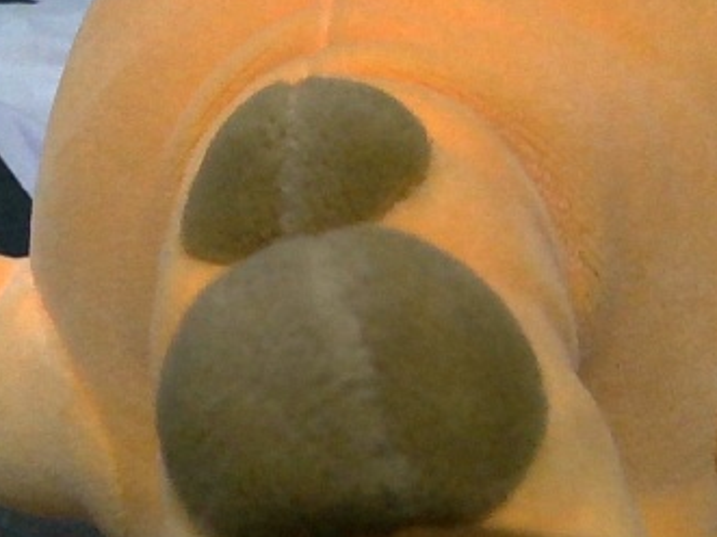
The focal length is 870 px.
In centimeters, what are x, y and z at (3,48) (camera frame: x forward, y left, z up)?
(29.1, 12.2, 7.5)

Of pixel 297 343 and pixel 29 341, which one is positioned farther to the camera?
pixel 29 341

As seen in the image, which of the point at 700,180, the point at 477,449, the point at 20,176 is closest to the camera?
the point at 477,449

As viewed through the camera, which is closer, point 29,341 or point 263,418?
point 263,418

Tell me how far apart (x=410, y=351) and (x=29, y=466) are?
0.244ft

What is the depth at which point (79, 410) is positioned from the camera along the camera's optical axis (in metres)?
0.11

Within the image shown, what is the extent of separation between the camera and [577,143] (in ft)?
0.32

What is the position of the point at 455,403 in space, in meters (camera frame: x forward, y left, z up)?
(0.064, -0.007, -0.010)

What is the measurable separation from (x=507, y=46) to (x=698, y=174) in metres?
0.03

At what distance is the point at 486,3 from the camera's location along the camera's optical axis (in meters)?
0.10

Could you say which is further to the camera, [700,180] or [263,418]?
[700,180]

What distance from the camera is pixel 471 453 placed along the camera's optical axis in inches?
2.50

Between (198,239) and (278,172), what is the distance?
10 mm

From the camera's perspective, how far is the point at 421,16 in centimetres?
9.9

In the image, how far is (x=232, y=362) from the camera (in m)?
0.07

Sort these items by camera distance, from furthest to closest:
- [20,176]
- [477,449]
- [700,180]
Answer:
1. [20,176]
2. [700,180]
3. [477,449]

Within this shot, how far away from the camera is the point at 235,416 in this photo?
65mm

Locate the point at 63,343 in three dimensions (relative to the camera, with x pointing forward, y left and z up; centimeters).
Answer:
(11.5, 4.0, -1.0)

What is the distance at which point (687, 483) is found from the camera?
4.40 inches

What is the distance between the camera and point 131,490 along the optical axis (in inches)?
4.33

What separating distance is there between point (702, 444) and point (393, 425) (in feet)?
0.22
